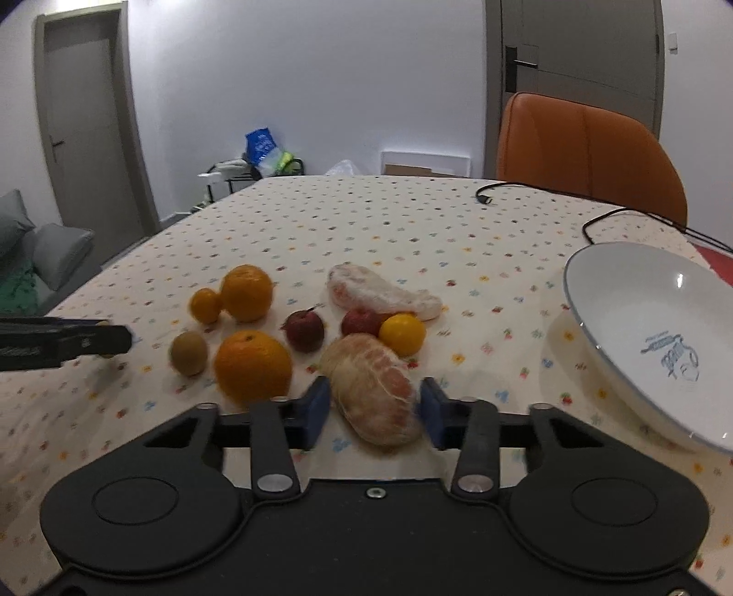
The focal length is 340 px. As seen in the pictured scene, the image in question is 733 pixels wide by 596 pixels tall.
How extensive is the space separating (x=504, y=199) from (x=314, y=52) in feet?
5.413

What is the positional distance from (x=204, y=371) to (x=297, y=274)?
0.391 feet

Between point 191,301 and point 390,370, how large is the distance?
16.2 centimetres

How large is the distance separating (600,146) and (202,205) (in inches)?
92.24

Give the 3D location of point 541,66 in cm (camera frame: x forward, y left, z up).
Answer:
(114.0, -74.5, 107.6)

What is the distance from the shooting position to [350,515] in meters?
0.050

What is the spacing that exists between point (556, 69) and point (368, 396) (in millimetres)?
1685

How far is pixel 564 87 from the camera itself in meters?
1.154

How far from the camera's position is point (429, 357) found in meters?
0.195

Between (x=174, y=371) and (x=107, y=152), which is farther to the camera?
(x=107, y=152)

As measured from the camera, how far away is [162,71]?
5.595ft

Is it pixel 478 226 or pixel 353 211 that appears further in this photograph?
pixel 353 211

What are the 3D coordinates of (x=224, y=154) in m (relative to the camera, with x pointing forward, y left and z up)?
(1.971, 1.017, 0.999)

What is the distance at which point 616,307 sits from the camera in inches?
8.14

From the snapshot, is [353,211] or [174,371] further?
[353,211]

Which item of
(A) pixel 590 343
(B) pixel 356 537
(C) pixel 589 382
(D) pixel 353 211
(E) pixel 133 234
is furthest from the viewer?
(E) pixel 133 234

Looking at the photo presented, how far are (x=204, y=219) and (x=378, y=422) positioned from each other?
0.399 m

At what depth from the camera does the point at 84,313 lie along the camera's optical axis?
0.247 m

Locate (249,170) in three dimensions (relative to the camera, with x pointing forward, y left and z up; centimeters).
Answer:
(181.8, 75.1, 79.2)

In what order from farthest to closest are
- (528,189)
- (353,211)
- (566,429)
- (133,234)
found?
(133,234)
(528,189)
(353,211)
(566,429)

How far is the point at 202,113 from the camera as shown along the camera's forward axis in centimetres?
183.7

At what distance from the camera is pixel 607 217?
37.3cm

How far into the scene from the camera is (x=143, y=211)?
7.134 ft
